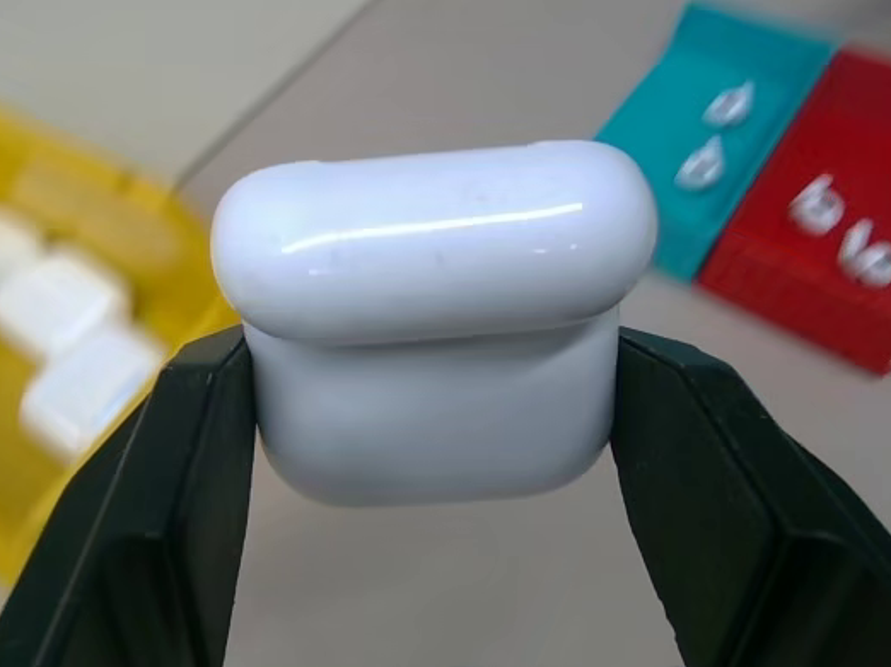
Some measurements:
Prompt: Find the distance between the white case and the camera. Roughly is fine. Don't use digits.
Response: eight centimetres

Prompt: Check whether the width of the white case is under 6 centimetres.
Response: yes

